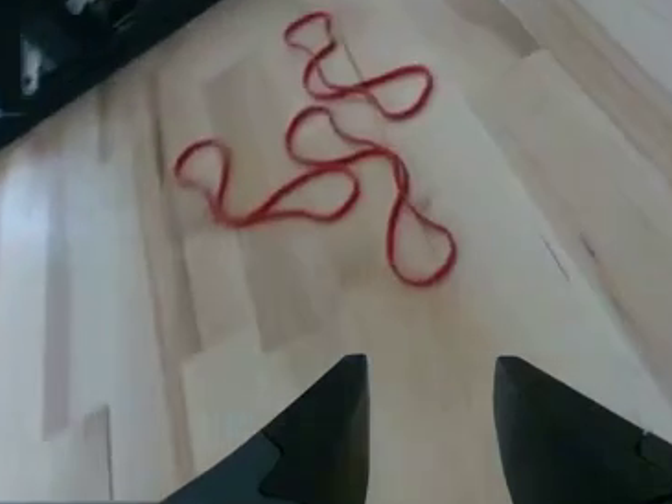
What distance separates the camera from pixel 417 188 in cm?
27.3

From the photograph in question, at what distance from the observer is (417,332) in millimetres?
236

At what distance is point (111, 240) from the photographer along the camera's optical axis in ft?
1.191

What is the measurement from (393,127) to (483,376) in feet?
0.460

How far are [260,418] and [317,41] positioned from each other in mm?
229

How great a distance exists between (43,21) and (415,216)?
1.092 ft

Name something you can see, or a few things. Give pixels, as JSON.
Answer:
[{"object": "red bands", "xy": [321, 162]}]

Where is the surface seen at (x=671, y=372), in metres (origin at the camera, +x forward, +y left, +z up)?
(0.184, -0.109, -0.039)

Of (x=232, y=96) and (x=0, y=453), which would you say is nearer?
(x=0, y=453)

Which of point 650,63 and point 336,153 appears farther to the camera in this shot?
point 336,153

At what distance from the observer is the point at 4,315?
0.376 metres

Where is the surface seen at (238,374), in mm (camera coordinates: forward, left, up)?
(267, 43, -55)

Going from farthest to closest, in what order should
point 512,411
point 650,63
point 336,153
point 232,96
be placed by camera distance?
point 232,96 > point 336,153 > point 650,63 > point 512,411

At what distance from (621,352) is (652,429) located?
2.7 centimetres

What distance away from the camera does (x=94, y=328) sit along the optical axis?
33.0cm

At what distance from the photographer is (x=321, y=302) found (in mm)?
266

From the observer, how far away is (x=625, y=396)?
187 mm

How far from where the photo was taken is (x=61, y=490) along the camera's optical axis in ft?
0.927
